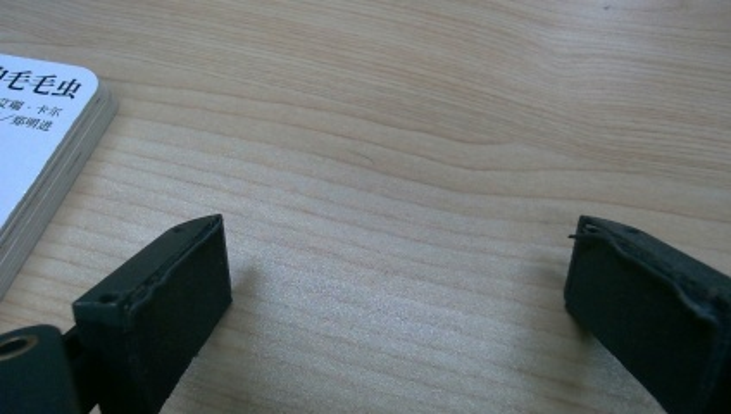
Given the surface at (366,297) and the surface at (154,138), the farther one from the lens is the surface at (154,138).
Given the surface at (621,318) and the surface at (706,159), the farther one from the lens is the surface at (706,159).
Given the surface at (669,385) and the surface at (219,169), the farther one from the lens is the surface at (219,169).
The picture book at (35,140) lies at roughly 107mm from the camera.
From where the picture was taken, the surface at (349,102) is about 128mm away.
